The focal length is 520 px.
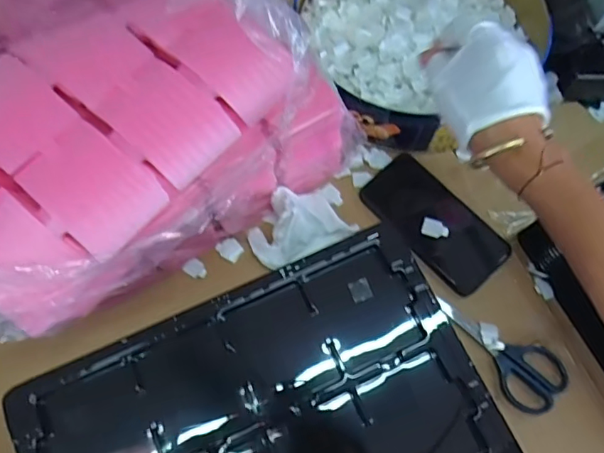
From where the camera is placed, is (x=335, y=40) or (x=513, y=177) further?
(x=335, y=40)

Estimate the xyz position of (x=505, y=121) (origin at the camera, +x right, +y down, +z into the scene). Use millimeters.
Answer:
(151, -78, 390)

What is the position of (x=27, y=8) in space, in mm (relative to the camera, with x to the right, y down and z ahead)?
(-246, -195, 469)

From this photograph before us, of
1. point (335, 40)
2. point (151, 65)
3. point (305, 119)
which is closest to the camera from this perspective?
point (151, 65)

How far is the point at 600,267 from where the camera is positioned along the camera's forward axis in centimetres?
34.7

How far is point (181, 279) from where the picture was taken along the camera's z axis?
0.572 metres

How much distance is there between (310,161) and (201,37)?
174 millimetres

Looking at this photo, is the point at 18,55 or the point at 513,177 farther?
the point at 18,55

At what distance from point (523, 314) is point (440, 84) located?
0.280m

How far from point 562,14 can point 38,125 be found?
0.568m

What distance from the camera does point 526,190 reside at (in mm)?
384

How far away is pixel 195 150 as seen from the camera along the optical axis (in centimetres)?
42.7

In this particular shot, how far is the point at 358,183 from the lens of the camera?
2.005ft

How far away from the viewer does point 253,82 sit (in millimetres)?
448

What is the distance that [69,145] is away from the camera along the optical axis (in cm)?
42.0

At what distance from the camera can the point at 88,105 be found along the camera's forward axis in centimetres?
43.2

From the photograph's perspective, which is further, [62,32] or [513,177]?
[62,32]

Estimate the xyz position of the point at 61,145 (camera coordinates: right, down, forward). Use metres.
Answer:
(-0.193, -0.065, 0.420)

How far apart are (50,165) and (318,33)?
1.227 ft

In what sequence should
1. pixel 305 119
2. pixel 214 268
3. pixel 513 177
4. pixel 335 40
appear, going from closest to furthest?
pixel 513 177, pixel 305 119, pixel 214 268, pixel 335 40

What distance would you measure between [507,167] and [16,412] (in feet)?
1.428

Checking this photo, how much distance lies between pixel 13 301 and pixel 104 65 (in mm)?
205

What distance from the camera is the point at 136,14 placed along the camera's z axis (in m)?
0.458
